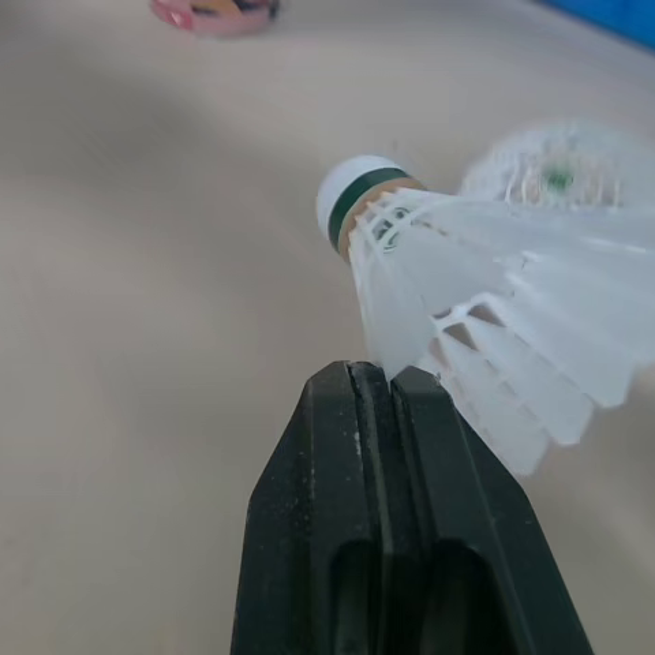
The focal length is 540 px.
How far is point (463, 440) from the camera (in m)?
0.068
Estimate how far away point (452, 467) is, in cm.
6.3
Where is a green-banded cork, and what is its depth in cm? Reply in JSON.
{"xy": [362, 178], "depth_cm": 13.1}
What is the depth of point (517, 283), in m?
0.124
